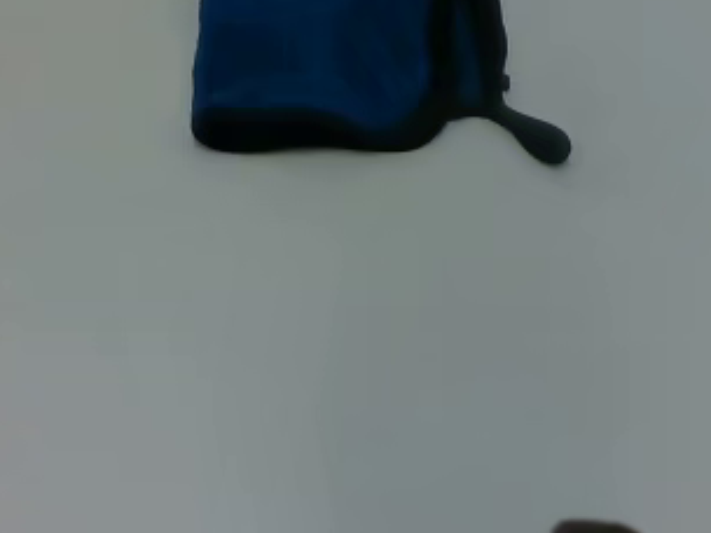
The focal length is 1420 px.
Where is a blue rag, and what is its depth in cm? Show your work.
Pixel: (335, 43)
Opposite edges: (200, 35), (506, 46)
Size in pixels = √((506 − 200)² + (46 − 35)²) = 306 px
Physical size ≈ 12.5 cm
Distance = focal length × physical size ÷ size in pixels = 1420 × 12.5 ÷ 306 = 58.0 cm
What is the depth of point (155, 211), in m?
0.549
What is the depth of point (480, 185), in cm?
55.4
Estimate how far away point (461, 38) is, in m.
0.579
